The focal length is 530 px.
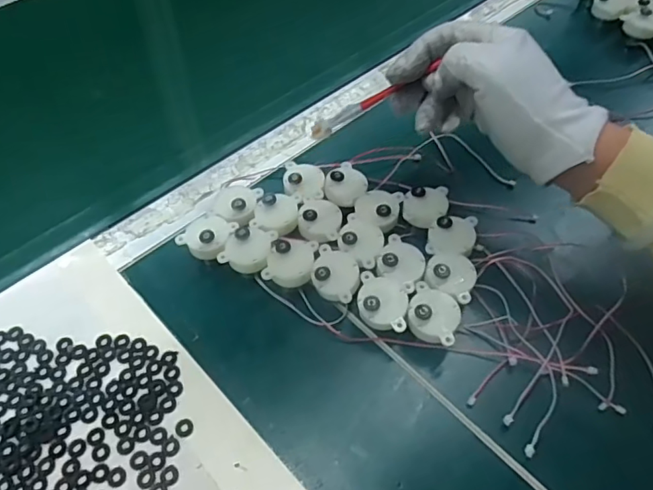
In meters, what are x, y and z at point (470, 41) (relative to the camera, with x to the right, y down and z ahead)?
(0.089, -0.126, 0.330)

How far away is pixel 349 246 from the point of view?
369 millimetres

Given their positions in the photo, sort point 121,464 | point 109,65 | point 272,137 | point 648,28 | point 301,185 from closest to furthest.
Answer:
point 121,464 → point 301,185 → point 272,137 → point 648,28 → point 109,65

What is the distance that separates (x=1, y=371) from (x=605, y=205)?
39.0cm

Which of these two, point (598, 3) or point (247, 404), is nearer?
point (247, 404)

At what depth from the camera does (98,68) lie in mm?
924

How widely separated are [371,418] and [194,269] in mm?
163

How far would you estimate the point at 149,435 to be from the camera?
31.5 centimetres

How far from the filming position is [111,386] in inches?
13.08

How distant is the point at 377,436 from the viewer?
0.320 metres

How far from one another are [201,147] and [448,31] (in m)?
0.781

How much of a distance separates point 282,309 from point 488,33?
22.0 centimetres

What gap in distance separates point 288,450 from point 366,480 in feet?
0.155

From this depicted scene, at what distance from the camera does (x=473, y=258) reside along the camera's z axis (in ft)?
1.297

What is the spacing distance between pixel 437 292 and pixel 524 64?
147mm

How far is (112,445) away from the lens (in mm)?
311

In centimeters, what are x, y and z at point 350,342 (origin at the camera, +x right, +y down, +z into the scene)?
(1.5, 6.4, 35.4)

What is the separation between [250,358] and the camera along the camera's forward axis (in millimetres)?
347

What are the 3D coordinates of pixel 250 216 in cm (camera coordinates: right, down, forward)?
(-5.6, -2.1, 38.5)

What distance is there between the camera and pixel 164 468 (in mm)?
305

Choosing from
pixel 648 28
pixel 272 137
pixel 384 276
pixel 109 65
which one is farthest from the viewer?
pixel 109 65

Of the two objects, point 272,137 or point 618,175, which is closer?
point 618,175
